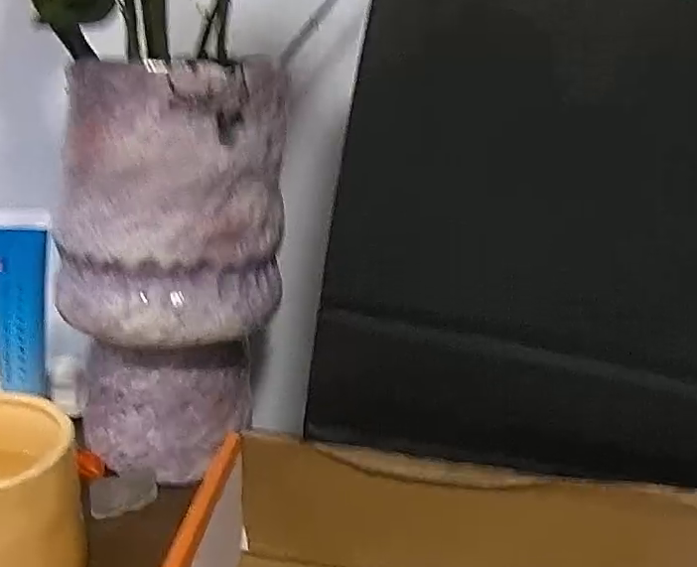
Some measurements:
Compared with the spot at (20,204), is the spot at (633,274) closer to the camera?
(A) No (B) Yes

B

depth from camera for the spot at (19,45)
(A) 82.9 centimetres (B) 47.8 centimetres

B

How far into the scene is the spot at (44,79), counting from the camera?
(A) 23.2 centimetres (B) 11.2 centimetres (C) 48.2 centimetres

C

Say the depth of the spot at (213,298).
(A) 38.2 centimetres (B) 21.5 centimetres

A

